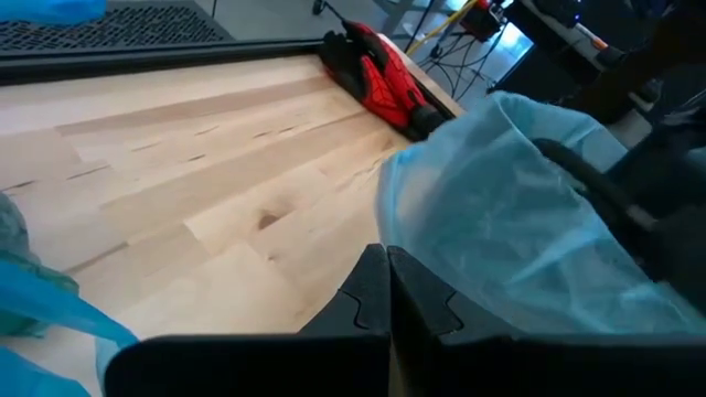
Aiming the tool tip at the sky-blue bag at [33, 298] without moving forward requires one hundred sixty millimetres to the left and forty-three millimetres down.
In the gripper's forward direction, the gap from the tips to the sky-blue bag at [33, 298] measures forty-two millimetres.
